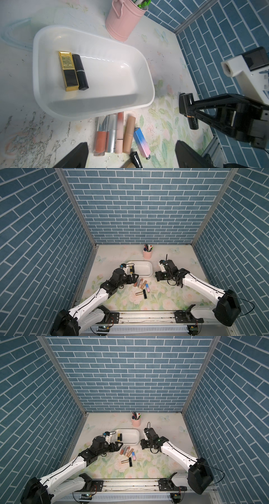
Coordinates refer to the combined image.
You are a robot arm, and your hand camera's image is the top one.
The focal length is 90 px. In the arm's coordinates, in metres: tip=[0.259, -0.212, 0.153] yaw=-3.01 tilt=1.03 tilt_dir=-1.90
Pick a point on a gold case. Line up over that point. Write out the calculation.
Gold case: at (67, 71)
Spot straight below the gripper: (92, 138)
Gap right in the image: about -0.073 m
Gap up in the image: about 0.118 m
Image right, in the arm's axes = (cos(yaw), sin(yaw)) = (cos(-3.01), sin(-3.01)) = (-0.991, -0.131)
Image up, in the arm's axes = (-sin(yaw), cos(yaw)) = (0.131, -0.991)
Move = gap right * image right + gap up * image up = -0.073 * (-0.991, -0.131) + 0.118 * (0.131, -0.991) = (0.088, -0.107) m
Target = tip + move = (0.259, -0.212) + (0.088, -0.107) = (0.347, -0.319) m
Distance to move = sqrt(0.088^2 + (-0.107)^2) = 0.139 m
Lined up before the move (within 0.02 m)? 0.139 >= 0.02, so no
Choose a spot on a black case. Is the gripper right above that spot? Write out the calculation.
Black case: at (80, 73)
Spot straight below the gripper: (92, 138)
Gap right in the image: about -0.051 m
Gap up in the image: about 0.120 m
Image right, in the arm's axes = (cos(yaw), sin(yaw)) = (cos(-3.01), sin(-3.01)) = (-0.991, -0.131)
Image up, in the arm's axes = (-sin(yaw), cos(yaw)) = (0.131, -0.991)
Move = gap right * image right + gap up * image up = -0.051 * (-0.991, -0.131) + 0.120 * (0.131, -0.991) = (0.066, -0.112) m
Target = tip + move = (0.259, -0.212) + (0.066, -0.112) = (0.325, -0.324) m
Distance to move = sqrt(0.066^2 + (-0.112)^2) = 0.130 m
Lined up (within 0.02 m)? 0.130 >= 0.02, so no
